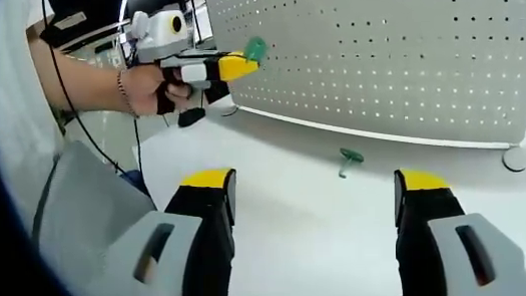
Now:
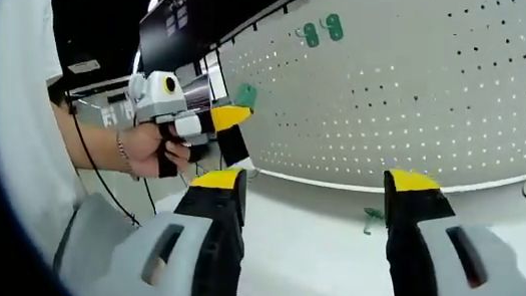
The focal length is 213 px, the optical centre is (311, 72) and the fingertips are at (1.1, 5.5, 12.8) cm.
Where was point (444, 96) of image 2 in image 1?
[434, 41]
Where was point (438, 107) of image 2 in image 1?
[426, 49]
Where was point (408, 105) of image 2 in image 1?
[395, 45]
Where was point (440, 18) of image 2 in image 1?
out of view
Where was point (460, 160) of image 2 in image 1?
[443, 111]
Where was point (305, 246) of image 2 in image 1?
[280, 186]
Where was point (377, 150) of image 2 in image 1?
[358, 89]
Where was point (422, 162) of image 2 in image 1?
[404, 107]
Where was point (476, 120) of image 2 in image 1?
[464, 73]
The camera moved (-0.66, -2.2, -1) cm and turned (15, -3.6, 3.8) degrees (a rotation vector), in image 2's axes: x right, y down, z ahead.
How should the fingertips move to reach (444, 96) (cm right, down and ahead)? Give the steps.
In image 1: (434, 41)
Lens distortion: too large to triangulate
Depth by eye ≈ 25.9 cm
Right of the camera ≈ 18.9 cm
Down from the camera ≈ 3.5 cm
Offset = (right, down, depth) − fingertips = (18.9, 3.5, 25.9) − (1.1, 5.5, 12.8) = (17.8, -2.0, 13.1) cm
Between the fingers? no
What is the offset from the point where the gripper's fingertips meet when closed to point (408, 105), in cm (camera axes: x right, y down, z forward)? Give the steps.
In image 1: (395, 45)
Lens distortion: too large to triangulate
Depth by eye ≈ 29.5 cm
Right of the camera ≈ 14.6 cm
Down from the camera ≈ 5.1 cm
Offset = (right, down, depth) − fingertips = (14.6, 5.1, 29.5) − (1.1, 5.5, 12.8) = (13.5, -0.4, 16.7) cm
Between the fingers? no
